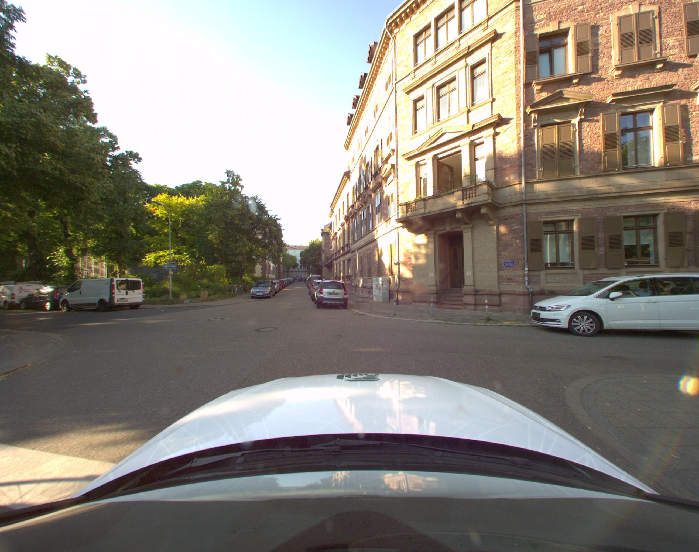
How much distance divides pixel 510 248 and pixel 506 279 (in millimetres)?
1326

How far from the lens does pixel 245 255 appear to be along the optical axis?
1254 inches

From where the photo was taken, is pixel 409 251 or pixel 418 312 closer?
pixel 418 312

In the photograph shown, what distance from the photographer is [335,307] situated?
15.6 meters

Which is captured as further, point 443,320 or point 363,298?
point 363,298

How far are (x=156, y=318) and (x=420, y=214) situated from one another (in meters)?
13.0

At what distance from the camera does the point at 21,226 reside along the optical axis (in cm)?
1661

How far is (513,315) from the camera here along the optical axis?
10.6m

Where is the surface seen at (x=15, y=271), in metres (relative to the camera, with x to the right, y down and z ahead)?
(-35.57, -0.35, 27.47)

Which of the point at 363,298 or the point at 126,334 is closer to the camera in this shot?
the point at 126,334

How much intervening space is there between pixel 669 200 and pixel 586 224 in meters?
2.74

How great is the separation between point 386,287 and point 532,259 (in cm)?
839

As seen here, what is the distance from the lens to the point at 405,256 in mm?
15246

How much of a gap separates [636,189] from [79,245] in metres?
36.9

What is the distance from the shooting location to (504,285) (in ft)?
37.6

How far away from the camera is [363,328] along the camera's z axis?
805cm

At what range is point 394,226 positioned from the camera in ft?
51.7

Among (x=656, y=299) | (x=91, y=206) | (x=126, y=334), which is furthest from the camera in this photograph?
(x=91, y=206)

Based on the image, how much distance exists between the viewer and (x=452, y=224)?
1301 centimetres

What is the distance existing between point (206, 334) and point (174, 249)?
37.1 m

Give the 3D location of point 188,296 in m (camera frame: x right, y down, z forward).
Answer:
(-12.38, 1.59, 19.52)

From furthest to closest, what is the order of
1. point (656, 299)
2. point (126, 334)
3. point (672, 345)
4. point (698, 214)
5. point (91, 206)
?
1. point (91, 206)
2. point (698, 214)
3. point (126, 334)
4. point (656, 299)
5. point (672, 345)

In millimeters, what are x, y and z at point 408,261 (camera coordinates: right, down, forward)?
(3143, -723, 15076)
